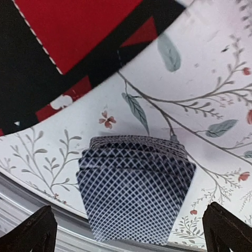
> What lateral offset separates the card deck at column 134, row 189 from the gripper's fingertips? Reply in plain English.
Roughly 3 mm to the right for the card deck at column 134, row 189.
> Suppose you drive the end effector forward by 25 mm. Would you still come up short of the card deck at column 134, row 189? Reply YES or NO.
NO
